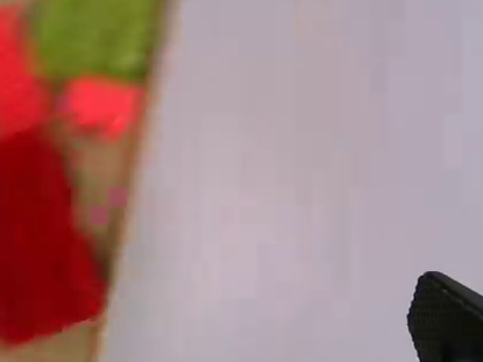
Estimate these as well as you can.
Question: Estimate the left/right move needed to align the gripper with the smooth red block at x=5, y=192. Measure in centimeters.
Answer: 9.1 cm left.

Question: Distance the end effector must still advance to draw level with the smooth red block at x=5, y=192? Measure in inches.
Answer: 4.5 in.

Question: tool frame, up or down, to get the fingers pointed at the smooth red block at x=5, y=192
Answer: Down.

